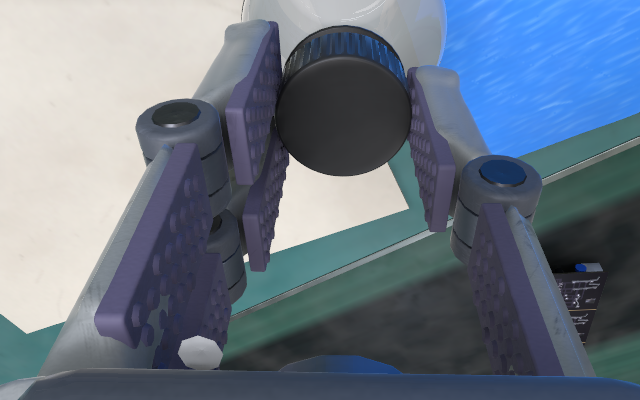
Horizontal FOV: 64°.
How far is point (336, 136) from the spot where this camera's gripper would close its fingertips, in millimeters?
5

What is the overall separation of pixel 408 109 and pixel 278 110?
3.3 cm

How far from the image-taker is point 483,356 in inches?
21.75

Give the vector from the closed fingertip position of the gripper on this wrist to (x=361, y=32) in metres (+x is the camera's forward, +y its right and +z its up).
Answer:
(0.006, 0.005, 0.027)

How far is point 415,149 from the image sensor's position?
131 mm

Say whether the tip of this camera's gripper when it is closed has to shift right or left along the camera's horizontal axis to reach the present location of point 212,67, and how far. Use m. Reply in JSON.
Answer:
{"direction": "left", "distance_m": 0.030}

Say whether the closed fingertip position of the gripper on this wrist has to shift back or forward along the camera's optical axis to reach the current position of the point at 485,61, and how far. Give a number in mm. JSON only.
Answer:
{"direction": "forward", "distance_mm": 199}

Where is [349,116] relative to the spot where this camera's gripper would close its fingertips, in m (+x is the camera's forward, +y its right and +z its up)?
(0.000, 0.001, 0.003)

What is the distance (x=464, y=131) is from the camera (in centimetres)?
11.1

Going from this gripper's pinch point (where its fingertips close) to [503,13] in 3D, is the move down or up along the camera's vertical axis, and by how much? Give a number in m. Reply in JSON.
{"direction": "up", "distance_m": 0.095}

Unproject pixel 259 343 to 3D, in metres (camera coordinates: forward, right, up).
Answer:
(0.556, -0.066, -0.156)

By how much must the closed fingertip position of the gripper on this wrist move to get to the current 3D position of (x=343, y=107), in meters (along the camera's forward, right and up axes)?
(-0.001, 0.000, 0.006)

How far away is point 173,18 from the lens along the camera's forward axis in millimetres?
324

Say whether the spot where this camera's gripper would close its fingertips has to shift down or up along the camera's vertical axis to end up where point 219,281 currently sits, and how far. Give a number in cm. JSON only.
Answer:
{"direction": "down", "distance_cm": 3.4}

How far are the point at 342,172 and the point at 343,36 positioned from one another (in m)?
0.036

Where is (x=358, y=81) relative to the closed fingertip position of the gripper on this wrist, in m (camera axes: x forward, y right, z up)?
(-0.006, 0.003, 0.011)

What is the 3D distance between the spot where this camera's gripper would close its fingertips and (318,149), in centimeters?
1.0

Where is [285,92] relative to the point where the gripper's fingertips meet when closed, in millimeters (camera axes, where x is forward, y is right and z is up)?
(-3, -15, 9)

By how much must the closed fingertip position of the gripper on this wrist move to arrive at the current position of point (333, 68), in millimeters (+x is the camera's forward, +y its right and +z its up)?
(-8, -3, 14)

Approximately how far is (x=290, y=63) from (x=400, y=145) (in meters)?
0.036
